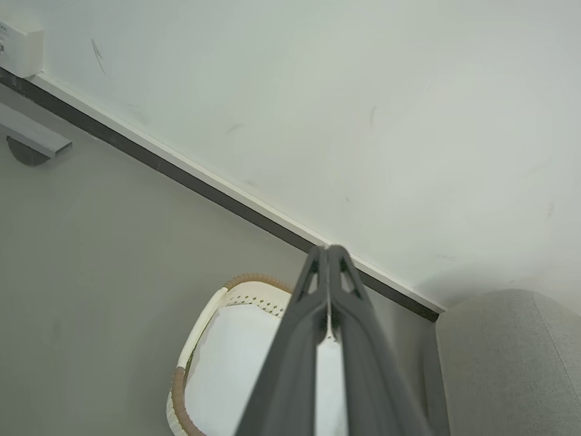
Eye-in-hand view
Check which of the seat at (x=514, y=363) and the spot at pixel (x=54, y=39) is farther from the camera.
the spot at pixel (x=54, y=39)
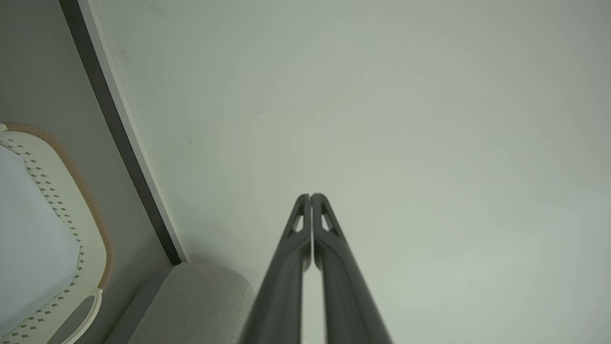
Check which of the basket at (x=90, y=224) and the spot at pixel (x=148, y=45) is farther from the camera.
the spot at pixel (x=148, y=45)
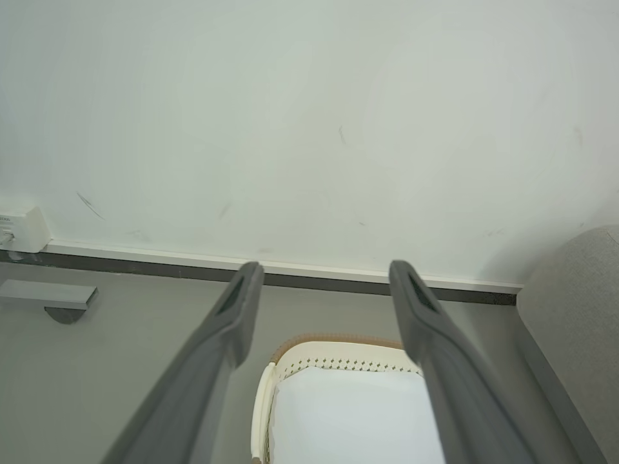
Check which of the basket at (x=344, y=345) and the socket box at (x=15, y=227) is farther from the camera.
the socket box
